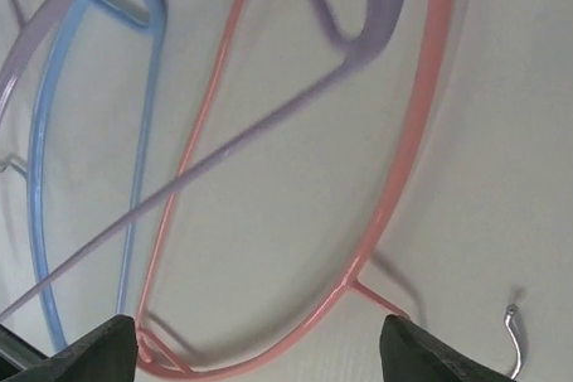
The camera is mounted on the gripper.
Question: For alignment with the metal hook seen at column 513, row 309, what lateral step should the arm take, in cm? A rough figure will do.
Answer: 11 cm to the right

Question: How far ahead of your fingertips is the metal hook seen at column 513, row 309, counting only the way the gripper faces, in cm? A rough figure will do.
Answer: 5 cm

